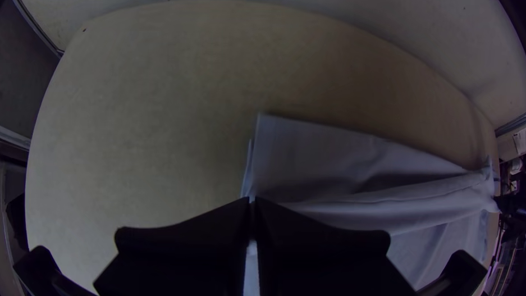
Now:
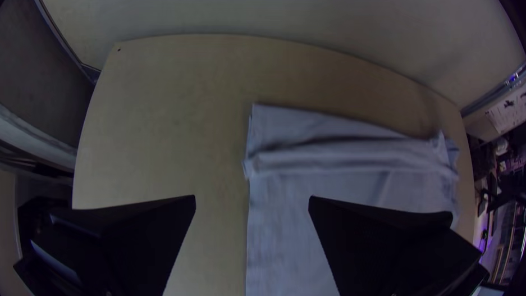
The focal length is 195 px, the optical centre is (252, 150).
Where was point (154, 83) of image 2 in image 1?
[107, 73]
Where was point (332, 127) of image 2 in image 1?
[392, 164]
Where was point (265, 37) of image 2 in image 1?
[289, 6]
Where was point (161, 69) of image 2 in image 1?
[122, 52]
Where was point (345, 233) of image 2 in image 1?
on the gripper
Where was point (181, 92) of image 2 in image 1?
[139, 88]
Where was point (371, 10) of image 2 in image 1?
out of view
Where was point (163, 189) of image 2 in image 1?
[108, 250]
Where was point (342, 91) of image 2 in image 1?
[401, 100]
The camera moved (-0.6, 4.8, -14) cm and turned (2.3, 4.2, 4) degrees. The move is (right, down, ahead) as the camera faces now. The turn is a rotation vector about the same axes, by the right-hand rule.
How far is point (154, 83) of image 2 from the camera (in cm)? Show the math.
In image 1: (107, 73)
Lens distortion: too large to triangulate
Depth ≈ 28.5 cm
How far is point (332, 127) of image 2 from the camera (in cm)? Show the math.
In image 1: (392, 164)
Lens distortion: too large to triangulate
Depth ≈ 30.0 cm
